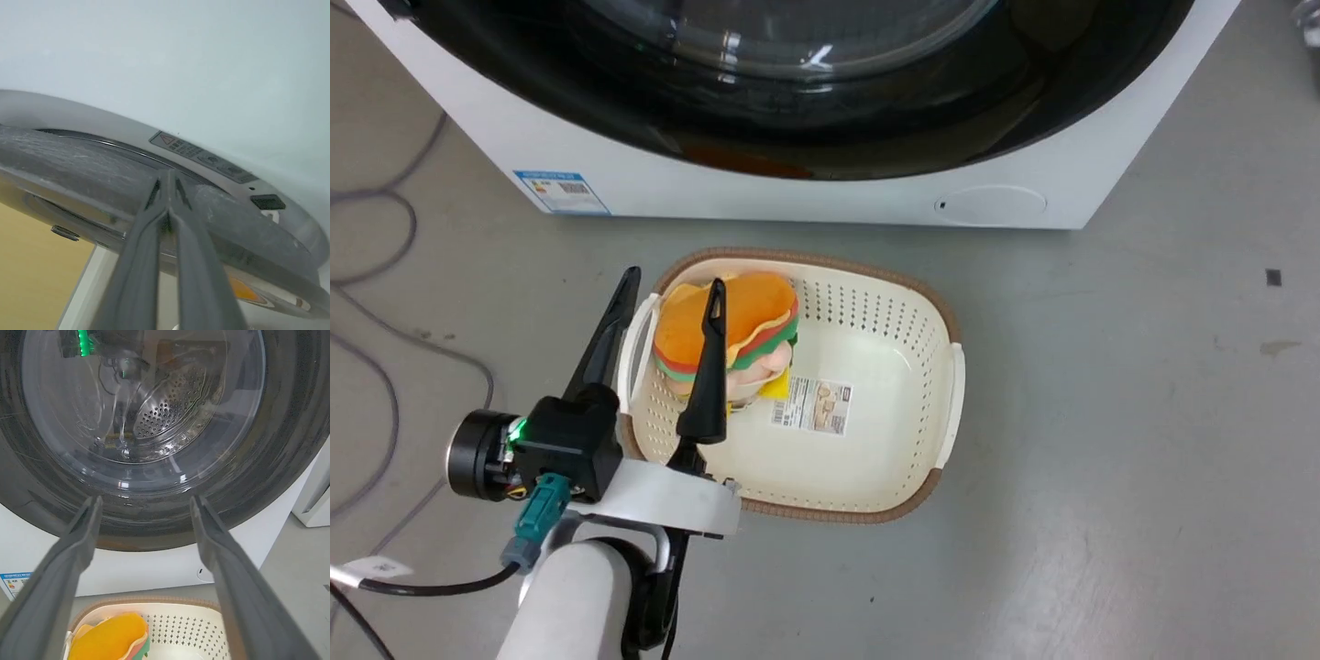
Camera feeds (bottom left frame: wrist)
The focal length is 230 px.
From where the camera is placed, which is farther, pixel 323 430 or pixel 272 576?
pixel 272 576

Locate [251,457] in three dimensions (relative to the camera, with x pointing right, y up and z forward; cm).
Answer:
(13.1, 5.8, 34.9)

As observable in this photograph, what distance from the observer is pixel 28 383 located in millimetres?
266

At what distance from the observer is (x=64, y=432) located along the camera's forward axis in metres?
0.32

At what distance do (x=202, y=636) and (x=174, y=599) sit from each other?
0.12m

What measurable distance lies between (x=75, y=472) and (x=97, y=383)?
0.14m

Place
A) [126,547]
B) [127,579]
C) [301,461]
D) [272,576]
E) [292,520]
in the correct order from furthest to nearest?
[292,520] > [272,576] > [127,579] > [126,547] > [301,461]

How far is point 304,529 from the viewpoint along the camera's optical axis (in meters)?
0.83

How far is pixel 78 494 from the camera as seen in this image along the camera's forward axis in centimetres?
34.1

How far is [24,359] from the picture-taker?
24.9cm

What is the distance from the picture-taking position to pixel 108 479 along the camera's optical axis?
0.37 meters

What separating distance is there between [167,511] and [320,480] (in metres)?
0.63

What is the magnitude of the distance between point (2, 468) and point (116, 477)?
16.6cm

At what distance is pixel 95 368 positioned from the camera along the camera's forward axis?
294mm

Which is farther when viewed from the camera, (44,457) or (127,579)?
(127,579)

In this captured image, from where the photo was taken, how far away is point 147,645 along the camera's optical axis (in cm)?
38.7

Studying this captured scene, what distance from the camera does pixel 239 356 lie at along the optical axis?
0.30 metres

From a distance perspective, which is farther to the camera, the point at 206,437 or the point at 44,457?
the point at 206,437

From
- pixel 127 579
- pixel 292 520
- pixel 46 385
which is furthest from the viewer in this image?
pixel 292 520

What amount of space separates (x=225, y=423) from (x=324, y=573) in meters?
0.61

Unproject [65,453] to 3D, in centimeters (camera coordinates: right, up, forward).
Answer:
(-15.3, 6.3, 33.3)

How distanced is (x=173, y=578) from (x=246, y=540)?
0.19 meters

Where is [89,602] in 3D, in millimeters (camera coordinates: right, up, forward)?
(-184, -261, 539)
